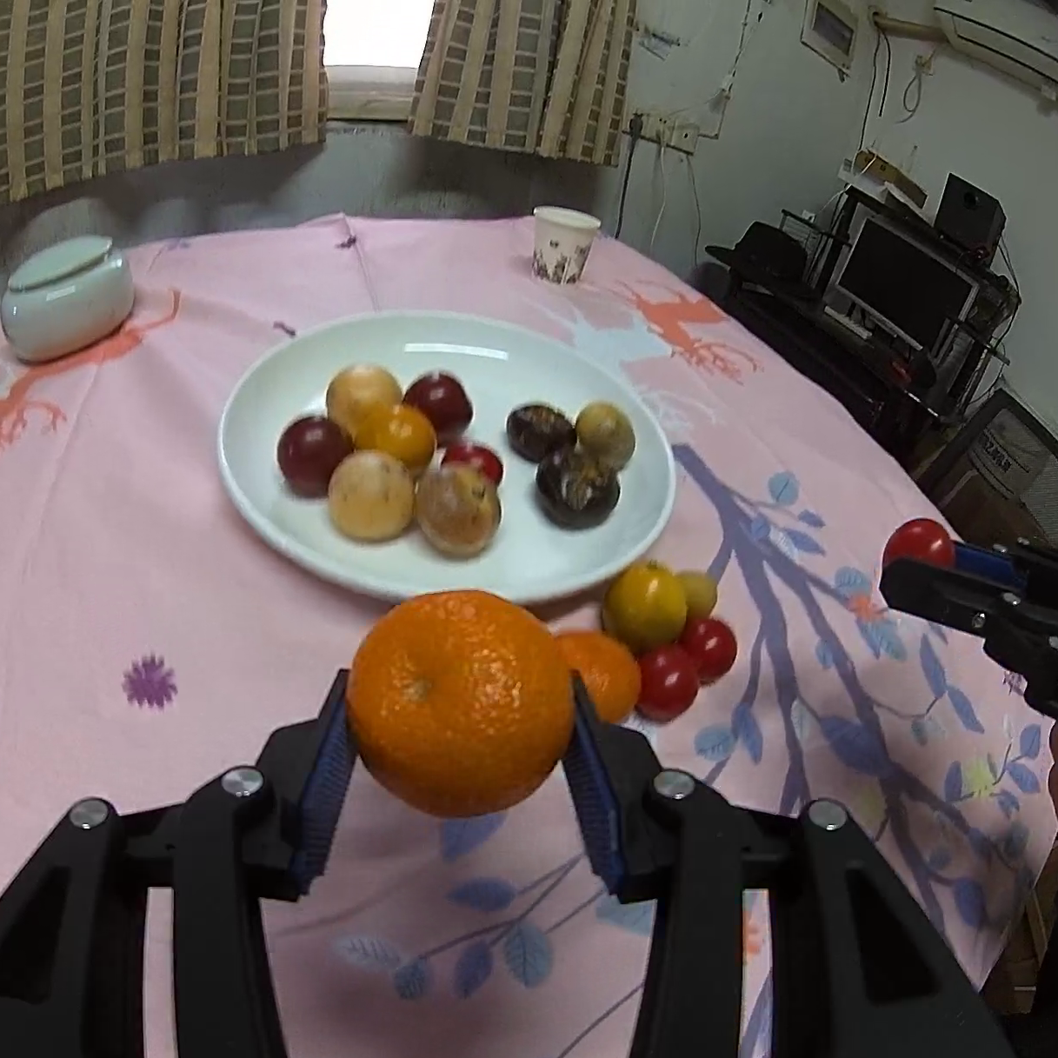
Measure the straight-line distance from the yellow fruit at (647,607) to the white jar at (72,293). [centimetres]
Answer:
48.4
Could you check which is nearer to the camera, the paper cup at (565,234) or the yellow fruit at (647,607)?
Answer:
yellow fruit
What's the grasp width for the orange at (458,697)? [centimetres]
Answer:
4.3
